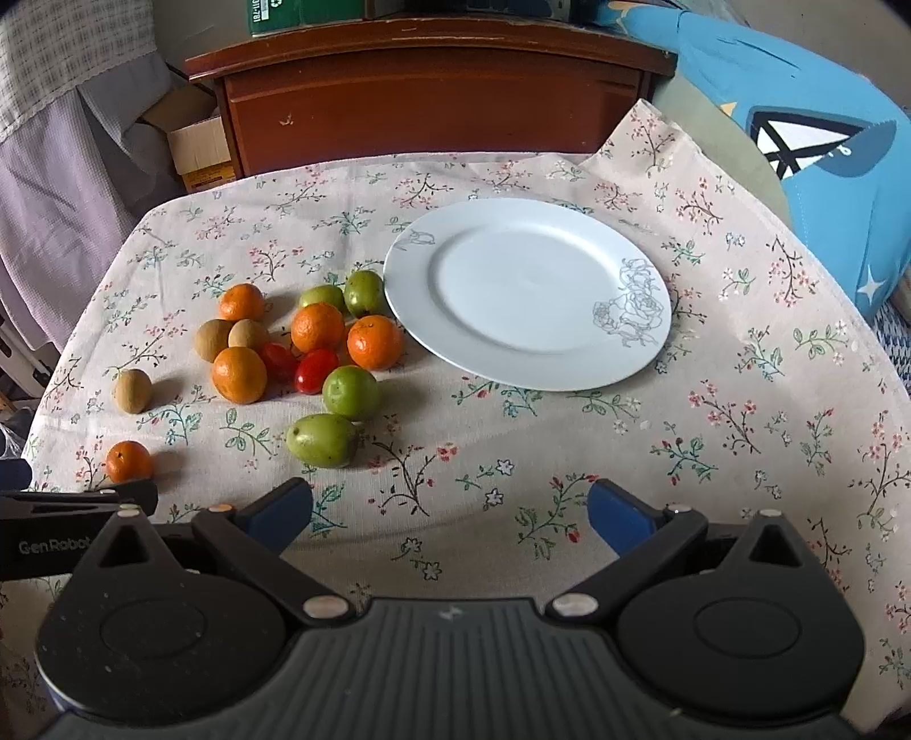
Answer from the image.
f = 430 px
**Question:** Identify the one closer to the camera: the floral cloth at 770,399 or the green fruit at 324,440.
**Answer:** the green fruit

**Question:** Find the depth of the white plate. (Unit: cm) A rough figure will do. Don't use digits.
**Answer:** twenty-nine centimetres

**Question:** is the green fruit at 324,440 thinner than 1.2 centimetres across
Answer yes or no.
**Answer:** no

